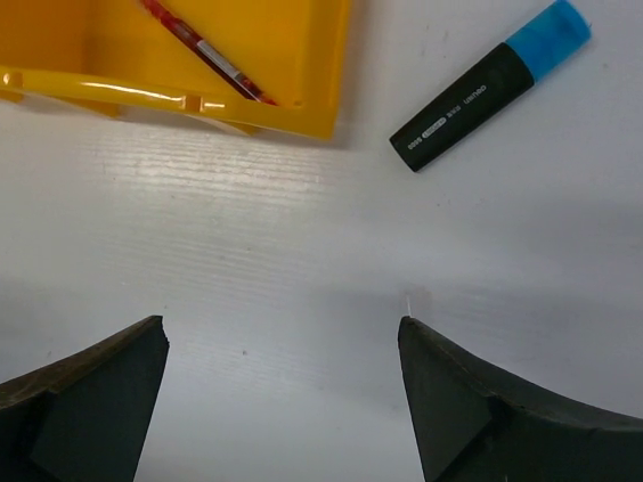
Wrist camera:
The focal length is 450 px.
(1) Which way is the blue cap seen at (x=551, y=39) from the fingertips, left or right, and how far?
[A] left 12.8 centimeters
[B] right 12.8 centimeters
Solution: [B]
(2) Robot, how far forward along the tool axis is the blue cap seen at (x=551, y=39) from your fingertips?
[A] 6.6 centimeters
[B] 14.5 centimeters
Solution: [B]
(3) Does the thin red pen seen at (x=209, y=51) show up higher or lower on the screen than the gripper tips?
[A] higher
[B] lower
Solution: [A]
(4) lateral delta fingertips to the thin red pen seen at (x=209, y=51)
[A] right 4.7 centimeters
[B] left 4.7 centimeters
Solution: [B]
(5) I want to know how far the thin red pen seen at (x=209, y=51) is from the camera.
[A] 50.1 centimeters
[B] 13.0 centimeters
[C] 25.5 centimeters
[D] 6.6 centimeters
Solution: [C]
